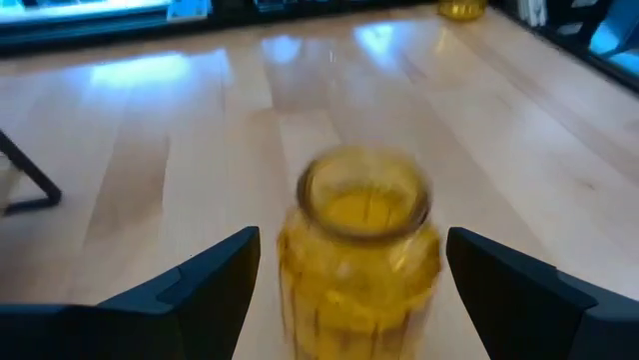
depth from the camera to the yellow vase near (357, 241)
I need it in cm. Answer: 10
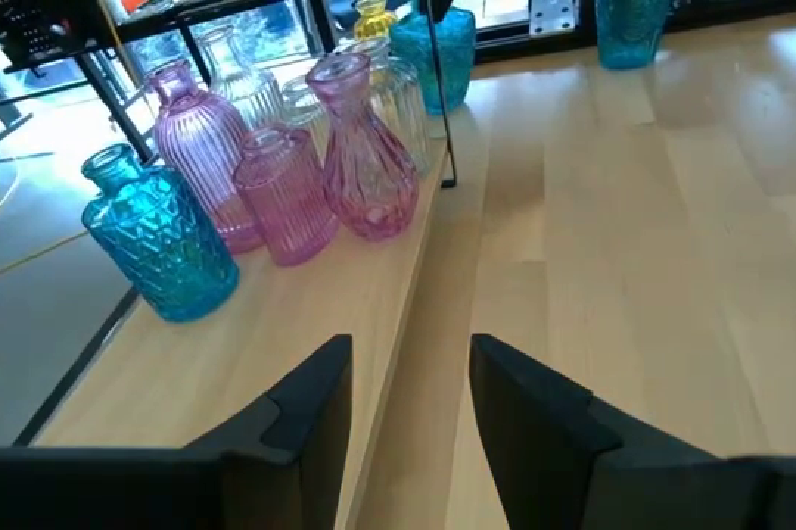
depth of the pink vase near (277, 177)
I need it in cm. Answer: 30
